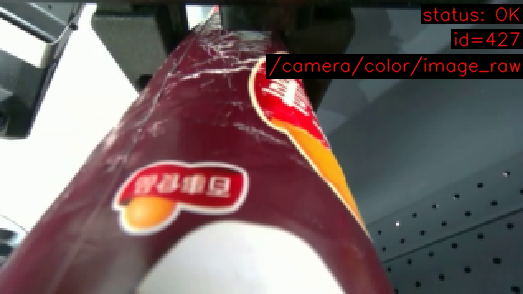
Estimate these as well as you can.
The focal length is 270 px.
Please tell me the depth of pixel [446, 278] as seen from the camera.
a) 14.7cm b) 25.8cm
b
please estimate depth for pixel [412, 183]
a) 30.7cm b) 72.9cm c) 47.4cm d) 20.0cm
a
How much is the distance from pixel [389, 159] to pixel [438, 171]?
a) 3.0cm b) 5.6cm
b
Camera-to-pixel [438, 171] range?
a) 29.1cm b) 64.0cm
a
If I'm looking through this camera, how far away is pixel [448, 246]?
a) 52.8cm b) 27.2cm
b
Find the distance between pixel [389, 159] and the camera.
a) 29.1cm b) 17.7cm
a
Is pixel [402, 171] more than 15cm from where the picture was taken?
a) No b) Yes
b
